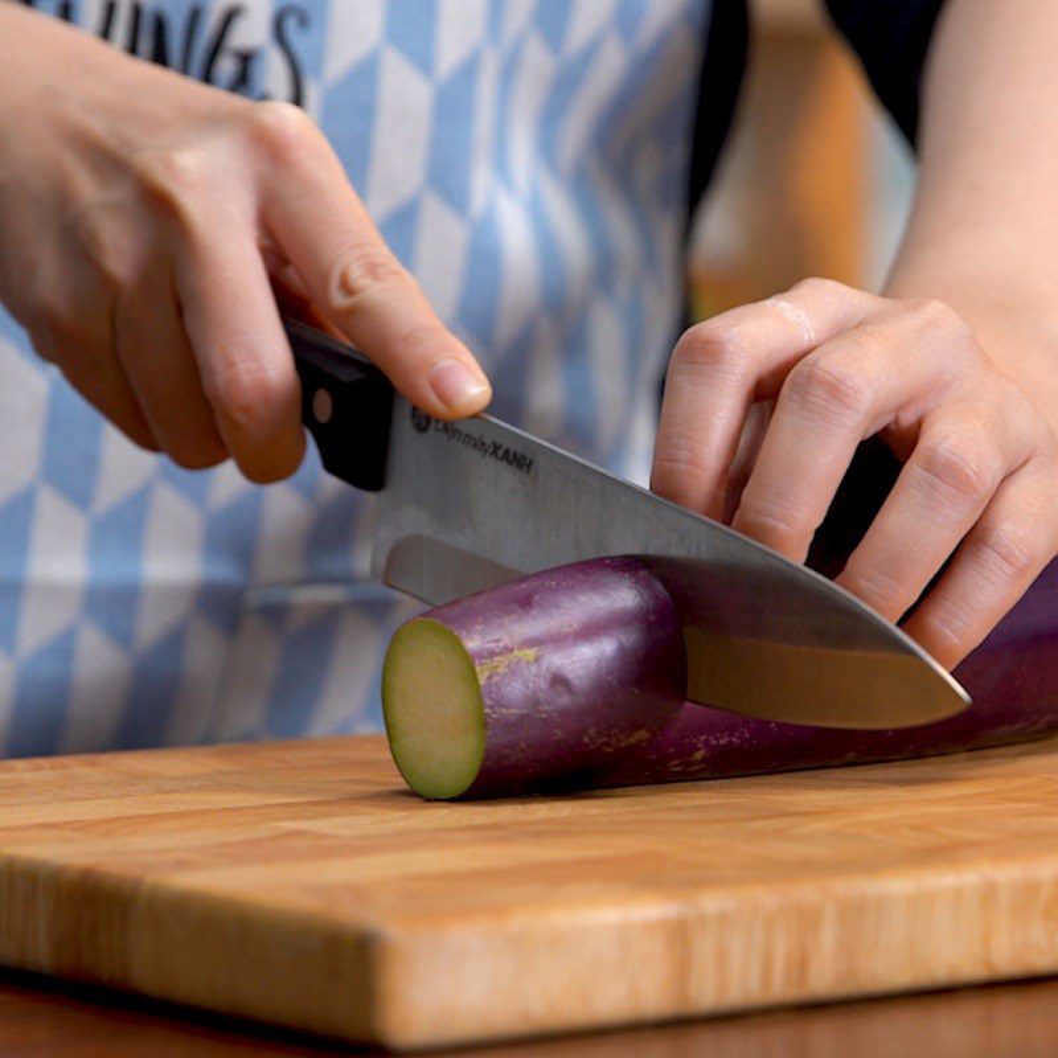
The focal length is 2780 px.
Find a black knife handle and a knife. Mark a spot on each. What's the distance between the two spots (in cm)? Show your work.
Black knife handle: pixel (343, 405), depth ≈ 69.8 cm
Knife: pixel (581, 515), depth ≈ 64.6 cm
Difference in the image plane ≈ 6.5 cm
Depth difference = 69.8 - 64.6 = 5.2 cm
Straight-line distance = √(difference in the image plane² + depth difference²) = √(6.5² + 5.2²) = 8.3 cm
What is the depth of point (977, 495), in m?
0.63
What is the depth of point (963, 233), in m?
0.75
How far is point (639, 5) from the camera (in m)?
0.89
